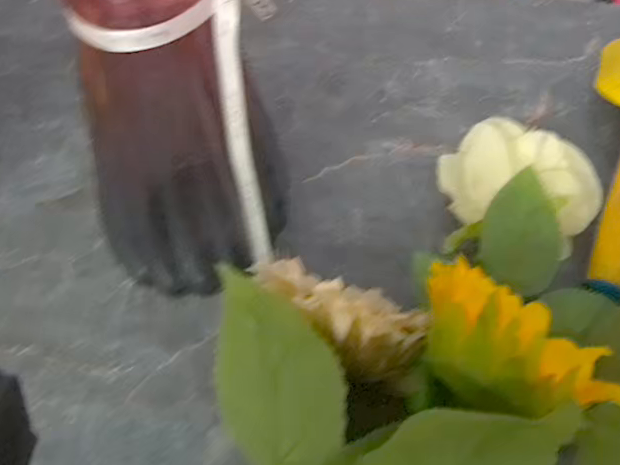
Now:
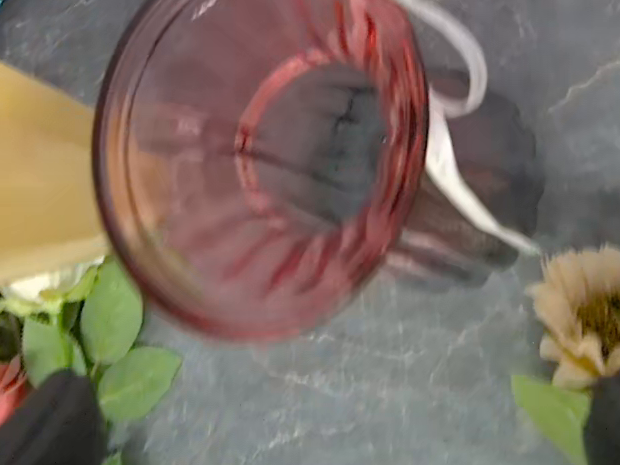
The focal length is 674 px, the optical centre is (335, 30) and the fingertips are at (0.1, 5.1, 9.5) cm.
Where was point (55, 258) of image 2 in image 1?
out of view
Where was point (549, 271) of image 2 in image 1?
[275, 265]
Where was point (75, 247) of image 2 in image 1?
out of view
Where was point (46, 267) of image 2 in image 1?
out of view
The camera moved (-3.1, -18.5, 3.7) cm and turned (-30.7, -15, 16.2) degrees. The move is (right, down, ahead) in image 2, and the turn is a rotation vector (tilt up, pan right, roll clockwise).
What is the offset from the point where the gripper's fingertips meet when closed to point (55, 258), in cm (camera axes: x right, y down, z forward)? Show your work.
Match in image 1: out of view, so can't triangulate
Estimated depth ≈ 30.3 cm
Right of the camera ≈ -12.6 cm
Down from the camera ≈ 9.6 cm
From the fingertips = (right, down, depth) - fingertips = (-12.6, 9.6, 30.3) - (0.1, 5.1, 9.5) = (-12.7, 4.5, 20.8) cm
Between the fingers? no
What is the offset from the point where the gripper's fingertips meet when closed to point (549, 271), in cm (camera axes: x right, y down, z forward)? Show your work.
Match in image 1: (275, 265)
Lens distortion: small
With the camera's turn undone = (275, 265) rotated by (30.7, 15, -16.2) degrees = (469, -122)
Shift in y = -122 - 271 = -393 px
Pixels from centre = -122 - 30 = -152 px
Depth = (focal length * move down - pixels from centre * move ahead) / shift = (674 * (-18.5) - (-152) * 3.7) / (-393) = (-12469 - (-562.4)) / (-393) = -11906.6 / (-393) = 30.3 cm
Right of the camera ≈ 9.6 cm
Down from the camera ≈ 10.1 cm
From the fingertips = (right, down, depth) - fingertips = (9.6, 10.1, 30.3) - (0.1, 5.1, 9.5) = (9.5, 5.0, 20.8) cm
Between the fingers? no
